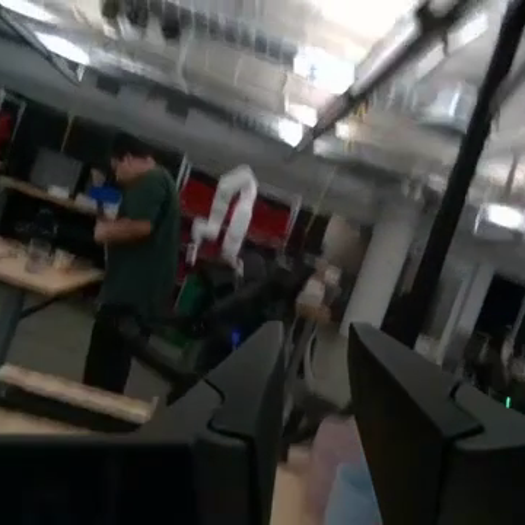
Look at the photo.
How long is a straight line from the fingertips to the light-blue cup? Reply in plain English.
0.405m from the fingertips.
